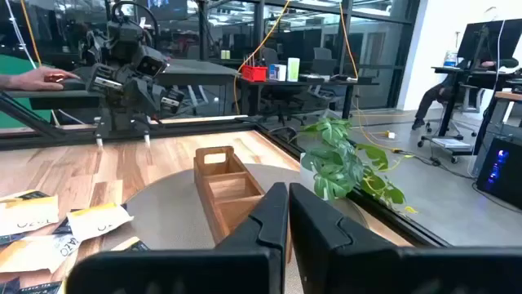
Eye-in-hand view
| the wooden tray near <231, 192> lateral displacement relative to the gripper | 67 millimeters left |
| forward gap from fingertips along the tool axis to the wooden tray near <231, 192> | 289 millimeters |
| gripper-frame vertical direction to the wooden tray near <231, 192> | down |
